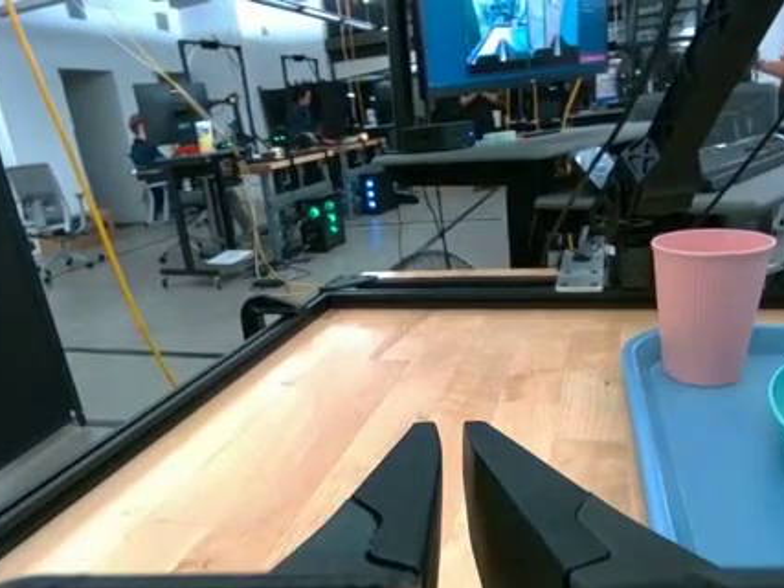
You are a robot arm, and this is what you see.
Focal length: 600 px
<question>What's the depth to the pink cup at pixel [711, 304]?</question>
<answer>43.0 cm</answer>
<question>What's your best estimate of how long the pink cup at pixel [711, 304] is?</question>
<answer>12.4 cm</answer>
